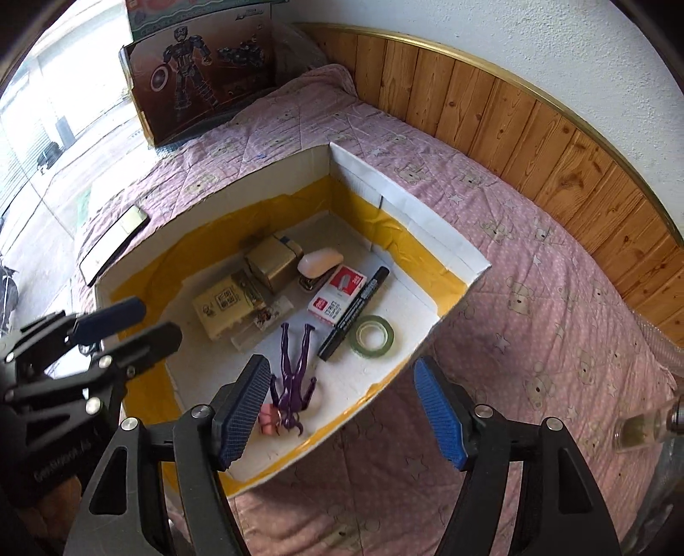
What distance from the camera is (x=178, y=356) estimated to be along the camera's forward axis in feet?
0.855

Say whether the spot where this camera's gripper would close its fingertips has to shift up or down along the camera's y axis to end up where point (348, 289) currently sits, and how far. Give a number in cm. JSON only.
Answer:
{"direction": "up", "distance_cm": 3.7}

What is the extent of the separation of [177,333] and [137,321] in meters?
0.050

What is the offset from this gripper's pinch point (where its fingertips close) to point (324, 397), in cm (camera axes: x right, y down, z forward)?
(-1.9, 7.4, 12.4)

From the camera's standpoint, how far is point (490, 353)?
11.09 inches

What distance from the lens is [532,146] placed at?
35.7 centimetres

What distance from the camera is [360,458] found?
0.225 m

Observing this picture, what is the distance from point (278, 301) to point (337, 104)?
0.562 m

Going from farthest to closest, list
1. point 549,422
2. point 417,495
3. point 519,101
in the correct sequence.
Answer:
point 519,101 > point 417,495 > point 549,422

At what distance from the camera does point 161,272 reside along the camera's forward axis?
0.229 metres

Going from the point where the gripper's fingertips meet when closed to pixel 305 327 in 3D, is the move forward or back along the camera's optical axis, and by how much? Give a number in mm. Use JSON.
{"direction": "forward", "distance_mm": 146}

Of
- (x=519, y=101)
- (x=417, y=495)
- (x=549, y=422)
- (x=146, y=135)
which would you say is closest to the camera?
(x=549, y=422)

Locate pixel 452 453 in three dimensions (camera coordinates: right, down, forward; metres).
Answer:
(0.035, 0.051, 0.066)

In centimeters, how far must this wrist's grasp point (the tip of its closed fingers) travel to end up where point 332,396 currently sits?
14.5

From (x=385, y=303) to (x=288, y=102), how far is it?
0.577 metres

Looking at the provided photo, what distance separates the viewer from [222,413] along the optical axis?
0.073 meters

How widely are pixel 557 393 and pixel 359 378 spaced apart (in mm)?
285

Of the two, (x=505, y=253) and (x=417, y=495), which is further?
(x=505, y=253)

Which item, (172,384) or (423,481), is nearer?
(423,481)

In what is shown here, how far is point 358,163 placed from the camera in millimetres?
252

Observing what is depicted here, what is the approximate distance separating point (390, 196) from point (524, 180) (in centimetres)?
40.2

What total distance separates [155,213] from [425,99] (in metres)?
0.610

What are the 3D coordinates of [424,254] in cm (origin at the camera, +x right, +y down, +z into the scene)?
(8.3, -3.6, 25.6)

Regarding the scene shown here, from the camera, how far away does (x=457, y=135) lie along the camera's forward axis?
47.5cm

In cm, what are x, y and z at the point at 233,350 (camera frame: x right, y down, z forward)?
(-12.1, 6.8, 27.1)

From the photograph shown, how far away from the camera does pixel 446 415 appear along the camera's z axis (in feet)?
0.251

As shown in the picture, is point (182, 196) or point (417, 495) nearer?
point (417, 495)
